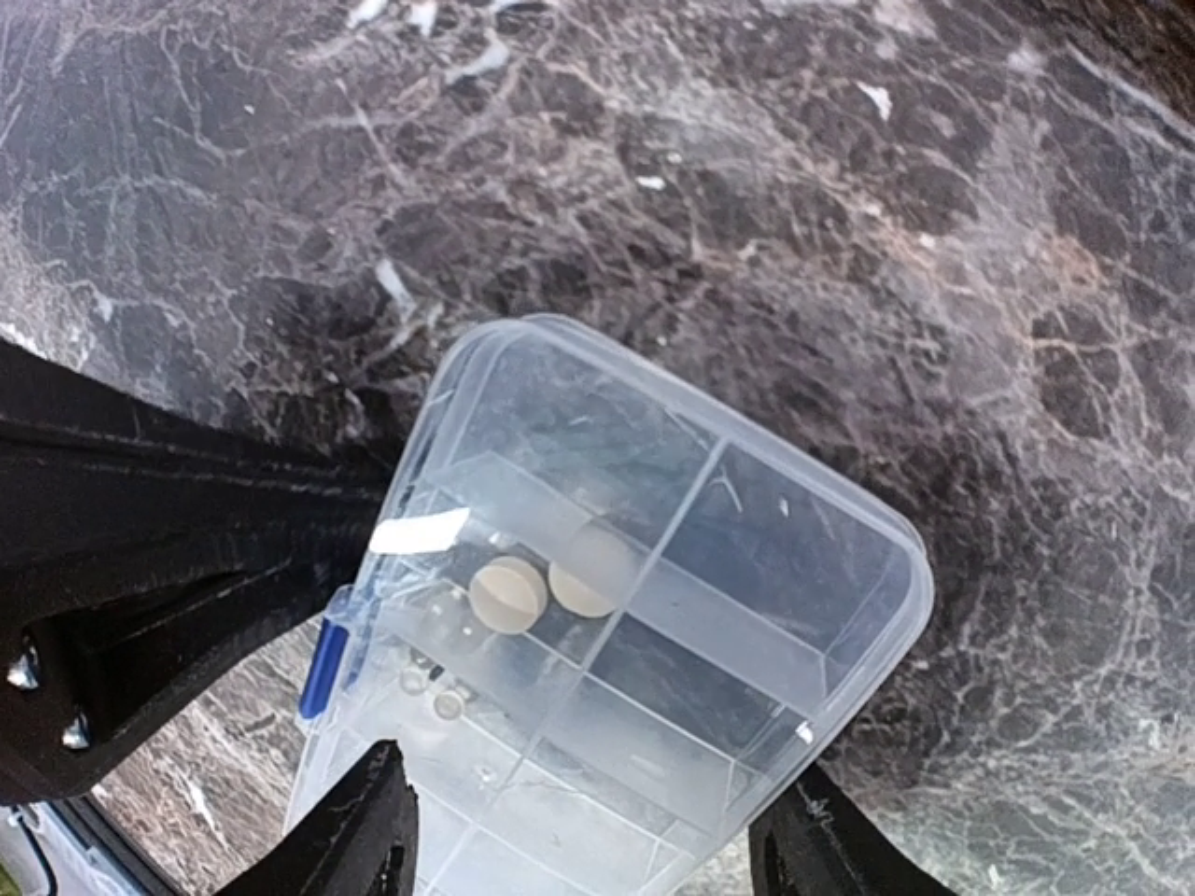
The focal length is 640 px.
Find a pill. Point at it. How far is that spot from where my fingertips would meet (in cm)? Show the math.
Where the fingertips would meet: pixel (582, 773), depth ≈ 9.4 cm
Pill: pixel (508, 592), depth ≈ 10.4 cm
Ahead = object depth − fingertip depth = 10.4 − 9.4 = 1.0 cm
Right of the fingertips ≈ -1.2 cm
Down from the fingertips ≈ -2.8 cm
Total distance = √(ahead² + right² + down²) = √(1.0² + (-1.2)² + (-2.8)²) = 3.2 cm
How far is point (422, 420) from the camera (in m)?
0.105
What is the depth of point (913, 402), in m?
0.080
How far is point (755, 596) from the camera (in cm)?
8.9
